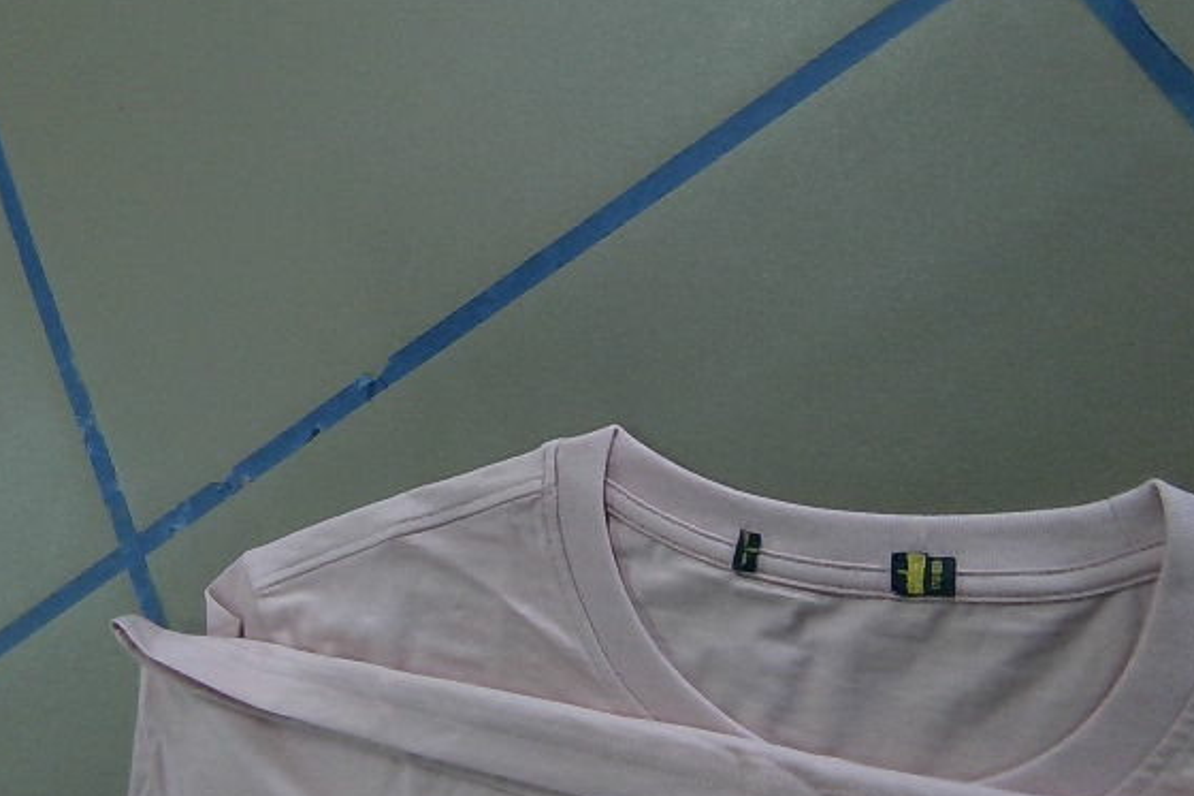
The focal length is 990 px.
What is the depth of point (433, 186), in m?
0.37
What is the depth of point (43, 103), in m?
0.46
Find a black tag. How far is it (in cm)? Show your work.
Pixel: (915, 572)
Edge pixels: (892, 575), (956, 575)
Size in the image = 956 - 892 = 64 px
Real size: about 1.7 cm
Depth = focal length * real size / size in the image = 990 * 1.7 / 64 = 26.3 cm
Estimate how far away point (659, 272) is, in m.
0.33
